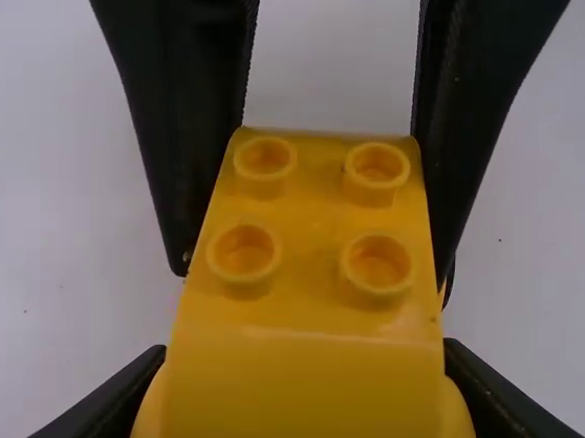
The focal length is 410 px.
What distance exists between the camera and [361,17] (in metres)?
0.21

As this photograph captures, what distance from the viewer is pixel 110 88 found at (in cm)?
17.4

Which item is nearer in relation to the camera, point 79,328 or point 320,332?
point 320,332

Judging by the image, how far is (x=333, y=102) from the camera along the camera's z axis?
16.6 centimetres

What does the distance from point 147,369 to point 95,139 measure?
106mm

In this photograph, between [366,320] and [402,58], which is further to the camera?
[402,58]

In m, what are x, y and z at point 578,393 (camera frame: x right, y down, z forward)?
(0.069, 0.042, 0.097)

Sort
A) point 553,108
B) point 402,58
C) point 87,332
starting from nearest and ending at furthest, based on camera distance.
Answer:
1. point 87,332
2. point 553,108
3. point 402,58

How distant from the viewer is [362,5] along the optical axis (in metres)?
0.21

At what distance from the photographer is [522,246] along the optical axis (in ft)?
0.40

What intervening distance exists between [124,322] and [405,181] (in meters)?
0.08

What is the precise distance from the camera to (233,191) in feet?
0.23

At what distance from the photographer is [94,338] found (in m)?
0.11

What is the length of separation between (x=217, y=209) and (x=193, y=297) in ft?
0.05

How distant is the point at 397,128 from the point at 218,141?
96 millimetres

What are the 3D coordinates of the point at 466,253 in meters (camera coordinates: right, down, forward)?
(0.052, 0.010, 0.121)

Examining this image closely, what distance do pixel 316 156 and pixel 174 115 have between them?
0.081 feet

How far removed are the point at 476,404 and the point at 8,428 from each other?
0.10 m

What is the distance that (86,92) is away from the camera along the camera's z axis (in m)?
0.17

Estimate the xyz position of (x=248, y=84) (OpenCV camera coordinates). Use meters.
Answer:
(-0.018, -0.057, 0.173)

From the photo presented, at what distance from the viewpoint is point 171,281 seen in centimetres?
11.8

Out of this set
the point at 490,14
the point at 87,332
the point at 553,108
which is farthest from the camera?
the point at 553,108
